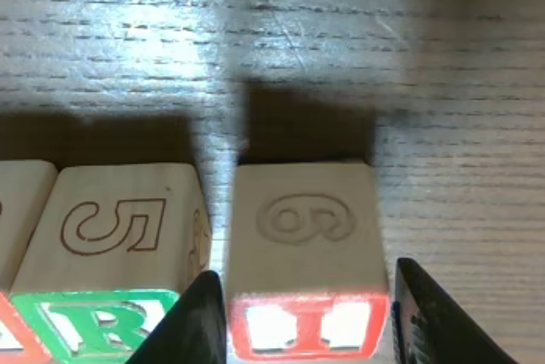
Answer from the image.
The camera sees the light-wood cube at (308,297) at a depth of 8.5 cm.
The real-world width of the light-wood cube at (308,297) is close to 2.8 cm.
